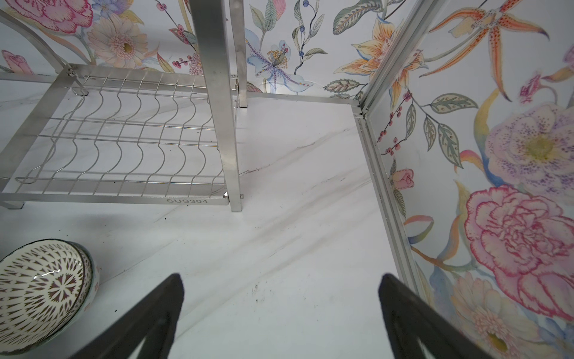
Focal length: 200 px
### How much space is there between your fingertips and the brown lattice bowl at (48, 273) (centimetres)? Roughly is fine.
40

